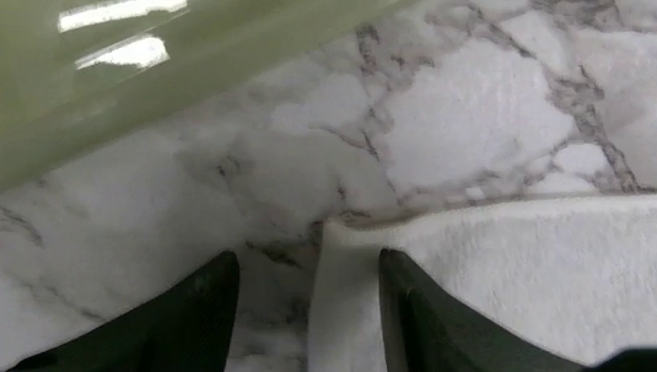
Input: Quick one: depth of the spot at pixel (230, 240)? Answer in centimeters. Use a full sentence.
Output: The spot at pixel (230, 240) has a depth from the camera of 15.1 cm.
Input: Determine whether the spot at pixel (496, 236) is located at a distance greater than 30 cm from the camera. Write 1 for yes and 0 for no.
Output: 0
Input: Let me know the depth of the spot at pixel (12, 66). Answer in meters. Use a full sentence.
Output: The estimated depth of the spot at pixel (12, 66) from the camera is 0.132 m.
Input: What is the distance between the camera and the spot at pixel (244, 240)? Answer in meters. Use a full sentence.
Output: The distance between the lens and the spot at pixel (244, 240) is 0.151 m.
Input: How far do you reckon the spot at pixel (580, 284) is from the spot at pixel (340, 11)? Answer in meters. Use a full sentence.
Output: The estimated distance from the spot at pixel (340, 11) to the spot at pixel (580, 284) is 0.114 m.
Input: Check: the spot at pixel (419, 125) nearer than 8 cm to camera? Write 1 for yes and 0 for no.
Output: 0
